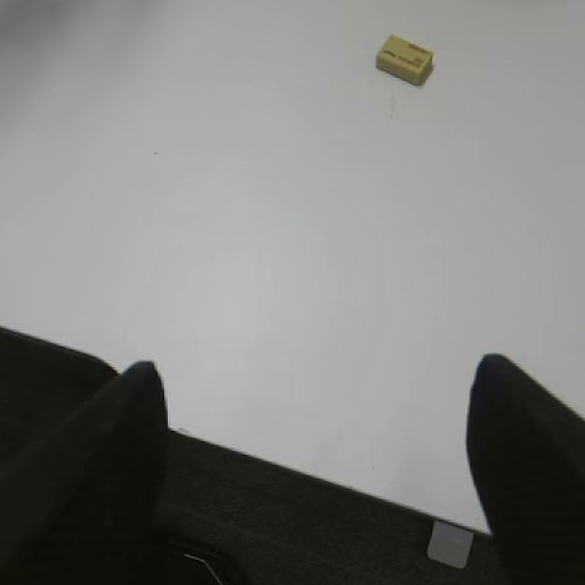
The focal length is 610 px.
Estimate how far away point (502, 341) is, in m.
0.327
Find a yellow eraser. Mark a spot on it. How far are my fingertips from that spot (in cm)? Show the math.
Where the fingertips would meet: at (321, 406), depth ≈ 12.1 cm
Yellow eraser: at (401, 56), depth ≈ 39.6 cm
Forward = object depth − fingertip depth = 39.6 − 12.1 = 27.5 cm
Right of the fingertips ≈ 4.9 cm
Down from the fingertips ≈ -16.7 cm
Total distance = √(forward² + right² + down²) = √(27.5² + 4.9² + (-16.7)²) = 32.5 cm
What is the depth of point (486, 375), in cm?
11.1
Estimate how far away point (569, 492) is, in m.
0.080
